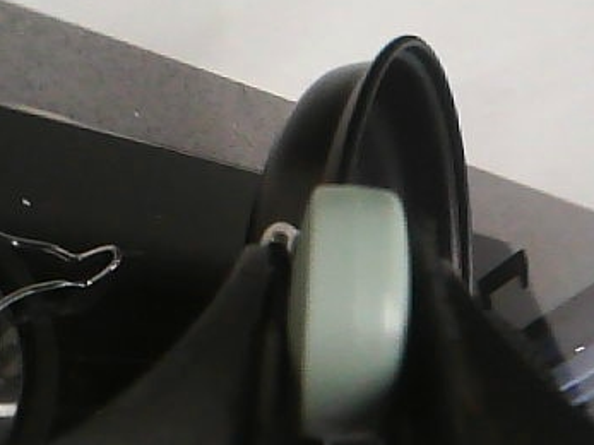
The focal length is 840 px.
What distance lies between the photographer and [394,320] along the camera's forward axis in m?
0.10

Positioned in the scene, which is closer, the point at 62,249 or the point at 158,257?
the point at 62,249

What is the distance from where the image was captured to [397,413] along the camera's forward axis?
0.350 feet

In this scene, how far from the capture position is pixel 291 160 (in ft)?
0.60

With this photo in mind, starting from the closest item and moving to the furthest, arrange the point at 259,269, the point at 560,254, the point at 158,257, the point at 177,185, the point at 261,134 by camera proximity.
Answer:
the point at 259,269, the point at 158,257, the point at 177,185, the point at 261,134, the point at 560,254

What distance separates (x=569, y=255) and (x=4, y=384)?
2.238 feet

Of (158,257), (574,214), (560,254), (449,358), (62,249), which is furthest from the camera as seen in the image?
(574,214)

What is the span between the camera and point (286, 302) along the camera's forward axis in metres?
0.11

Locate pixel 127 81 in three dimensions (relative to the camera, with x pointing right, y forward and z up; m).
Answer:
(-0.116, 0.578, 0.097)

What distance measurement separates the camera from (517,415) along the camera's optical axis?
0.08 meters

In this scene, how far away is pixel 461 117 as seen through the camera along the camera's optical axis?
2.590 ft

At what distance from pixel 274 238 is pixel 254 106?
20.16 inches

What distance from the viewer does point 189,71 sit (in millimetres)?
635

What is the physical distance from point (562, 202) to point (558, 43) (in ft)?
0.94

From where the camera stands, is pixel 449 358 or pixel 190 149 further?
pixel 190 149

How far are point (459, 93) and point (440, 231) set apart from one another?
49.2 centimetres

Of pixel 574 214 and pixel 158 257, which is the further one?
pixel 574 214

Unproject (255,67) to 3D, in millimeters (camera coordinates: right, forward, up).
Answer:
(-33, 662, 123)

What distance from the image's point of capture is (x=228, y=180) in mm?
584

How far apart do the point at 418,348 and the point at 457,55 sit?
0.64m

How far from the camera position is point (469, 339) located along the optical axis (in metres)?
0.10

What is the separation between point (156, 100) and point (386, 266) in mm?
502

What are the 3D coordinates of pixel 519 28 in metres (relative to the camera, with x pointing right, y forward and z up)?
(0.192, 0.702, 0.167)
